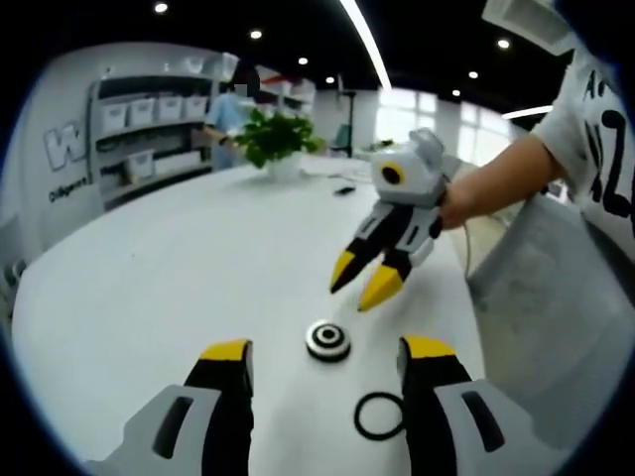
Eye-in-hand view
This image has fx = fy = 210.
Prompt: Please verify whether the lens is less than 100 centimeters from the spot at pixel (x=150, y=174). Answer yes or no.
Response: No

Prompt: Which has the lower depth value, the wheel @ (x=326, y=340) or the spot at pixel (x=236, y=301)?
Response: The wheel @ (x=326, y=340)

Prompt: i need the depth for the spot at pixel (x=186, y=230)
Give it in centimetres.
Response: 40.8 centimeters

Prompt: Where along the depth axis is the spot at pixel (x=370, y=137), counting from the camera in centimetres?
Response: 411.3 centimeters

Prompt: Is the spot at pixel (x=496, y=248) in excess of 13 centimeters from the lens? Answer yes or no.
Response: Yes

Prompt: Camera distance of the spot at pixel (x=447, y=234) in centimetres?
Response: 44.5 centimeters

